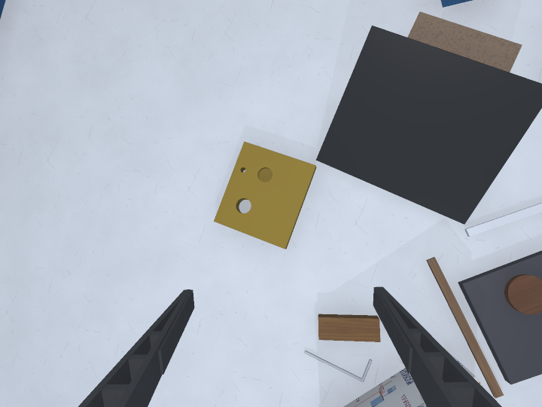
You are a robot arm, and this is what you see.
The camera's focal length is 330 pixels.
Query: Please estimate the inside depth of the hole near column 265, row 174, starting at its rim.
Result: roughly 0.5 centimetres
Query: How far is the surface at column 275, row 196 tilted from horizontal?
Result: roughly 0°
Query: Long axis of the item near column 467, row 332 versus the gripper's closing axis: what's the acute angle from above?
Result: roughly 68°
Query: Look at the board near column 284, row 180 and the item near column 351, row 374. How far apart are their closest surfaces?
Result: roughly 11.3 centimetres
